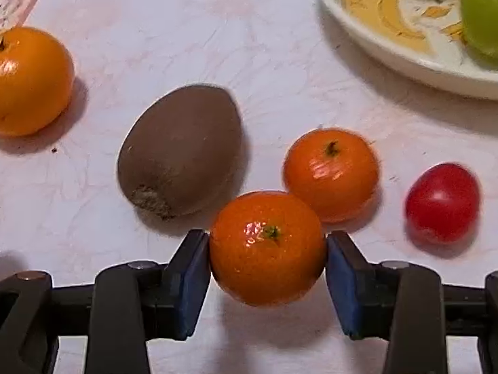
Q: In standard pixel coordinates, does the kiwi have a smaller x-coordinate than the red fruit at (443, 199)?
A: yes
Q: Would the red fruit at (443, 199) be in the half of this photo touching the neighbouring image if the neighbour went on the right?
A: yes
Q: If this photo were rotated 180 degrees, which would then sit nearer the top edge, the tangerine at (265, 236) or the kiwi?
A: the tangerine
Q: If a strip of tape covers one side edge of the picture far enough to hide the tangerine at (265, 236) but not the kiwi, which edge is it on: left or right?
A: right
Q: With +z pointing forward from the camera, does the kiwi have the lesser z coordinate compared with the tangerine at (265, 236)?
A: no
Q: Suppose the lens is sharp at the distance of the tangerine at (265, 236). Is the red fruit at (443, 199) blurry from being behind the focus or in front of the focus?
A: behind the focus
